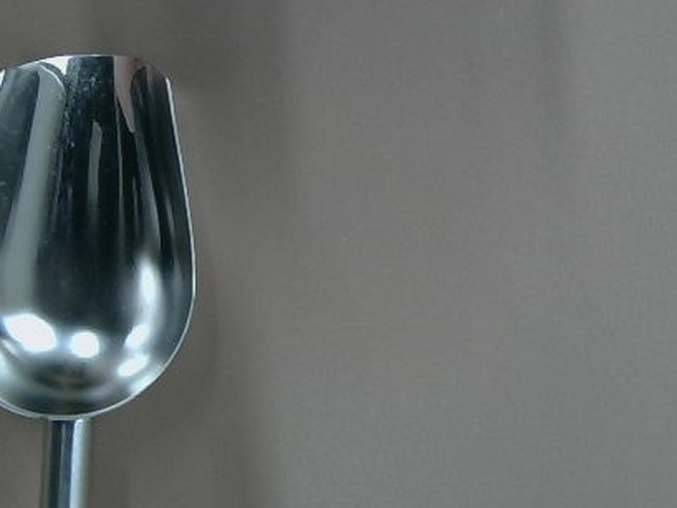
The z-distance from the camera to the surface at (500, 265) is 33.0 cm.
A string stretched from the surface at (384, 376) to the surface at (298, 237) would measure 7.1 cm.
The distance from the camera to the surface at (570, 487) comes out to 33.9 cm.
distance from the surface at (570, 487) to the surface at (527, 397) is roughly 4.4 cm
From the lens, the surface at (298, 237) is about 33.0 cm away.
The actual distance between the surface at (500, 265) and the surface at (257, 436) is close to 12.9 cm.
